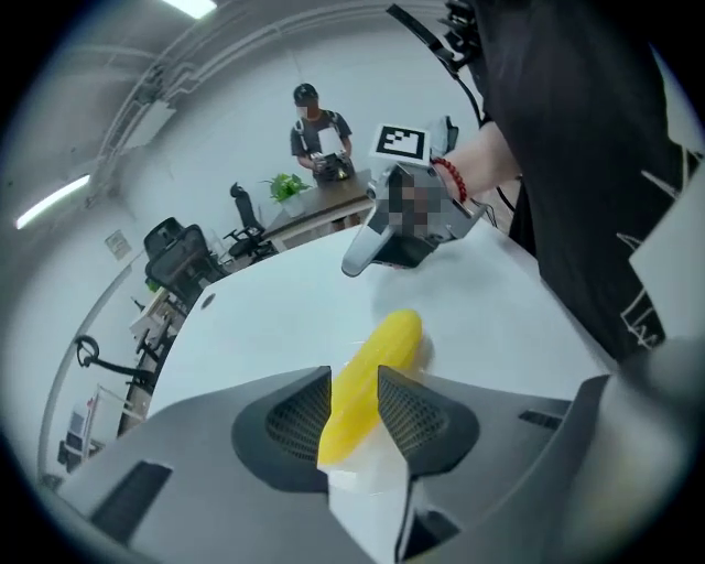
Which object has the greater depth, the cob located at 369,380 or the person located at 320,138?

The farther one is the person.

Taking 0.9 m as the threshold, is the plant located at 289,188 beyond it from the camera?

no

